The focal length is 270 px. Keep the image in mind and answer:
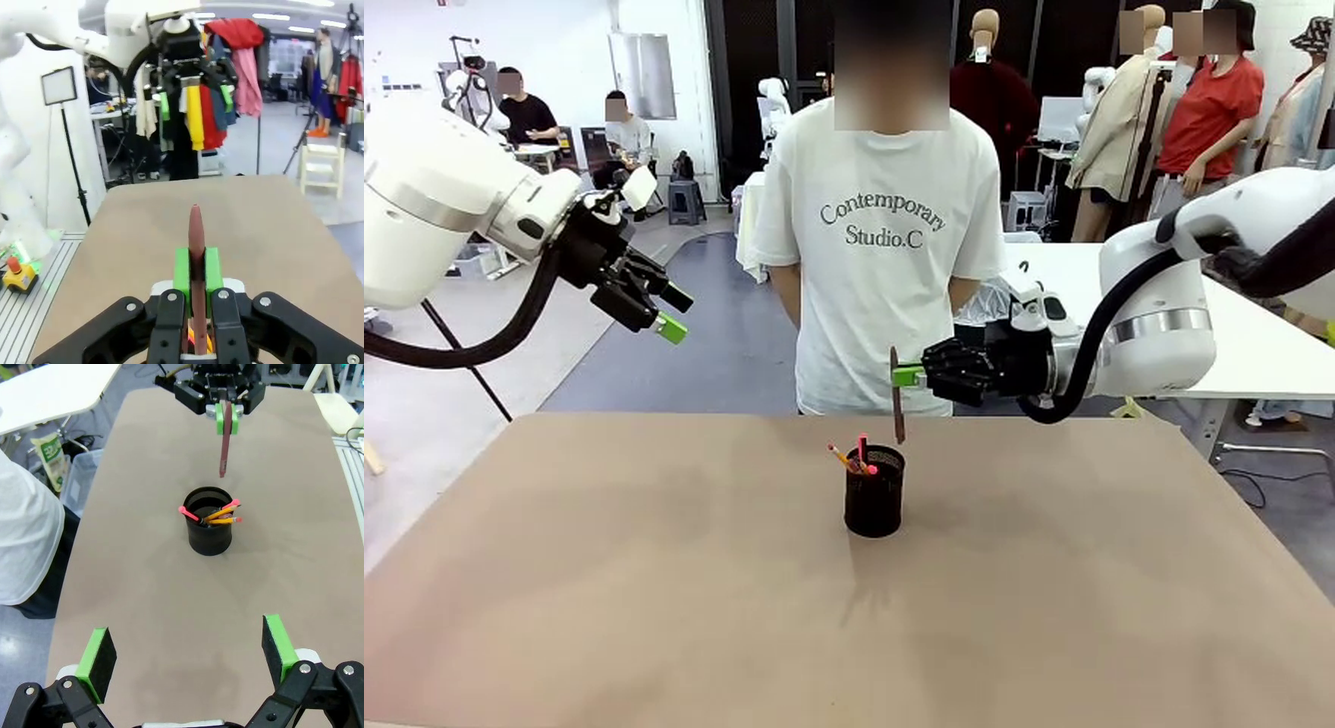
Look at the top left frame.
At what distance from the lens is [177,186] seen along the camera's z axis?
86.5 cm

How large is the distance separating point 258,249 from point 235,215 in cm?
14.1

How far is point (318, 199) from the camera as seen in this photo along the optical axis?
2482 millimetres

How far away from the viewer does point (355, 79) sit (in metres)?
3.200

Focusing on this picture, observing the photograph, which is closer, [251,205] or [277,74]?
[251,205]

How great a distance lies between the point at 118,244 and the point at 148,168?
8.227ft

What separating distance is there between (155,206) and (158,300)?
66.3cm

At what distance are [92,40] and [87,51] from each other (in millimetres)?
29

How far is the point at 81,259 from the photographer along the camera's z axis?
0.586 metres

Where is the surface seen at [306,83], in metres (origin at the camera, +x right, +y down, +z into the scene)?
(2.553, -2.079, 5.070)

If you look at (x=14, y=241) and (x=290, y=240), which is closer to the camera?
(x=290, y=240)

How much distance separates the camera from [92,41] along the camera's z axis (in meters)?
0.542

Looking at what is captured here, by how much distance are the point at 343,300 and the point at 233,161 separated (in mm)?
3011

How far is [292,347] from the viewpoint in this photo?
0.082 meters

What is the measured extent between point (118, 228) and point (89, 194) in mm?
1395

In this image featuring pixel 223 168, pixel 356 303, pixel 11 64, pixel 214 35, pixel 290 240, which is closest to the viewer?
pixel 356 303

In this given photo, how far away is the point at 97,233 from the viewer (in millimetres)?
671

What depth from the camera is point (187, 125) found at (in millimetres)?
1791

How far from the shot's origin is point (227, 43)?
167.9 cm

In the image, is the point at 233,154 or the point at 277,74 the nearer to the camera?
the point at 233,154

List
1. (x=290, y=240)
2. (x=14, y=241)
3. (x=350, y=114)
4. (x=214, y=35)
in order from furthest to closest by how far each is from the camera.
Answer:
1. (x=350, y=114)
2. (x=214, y=35)
3. (x=14, y=241)
4. (x=290, y=240)

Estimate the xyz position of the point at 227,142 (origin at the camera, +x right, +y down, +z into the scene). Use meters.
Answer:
(0.683, -0.598, 4.051)

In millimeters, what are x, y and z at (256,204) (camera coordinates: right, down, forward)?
(203, 61, 729)
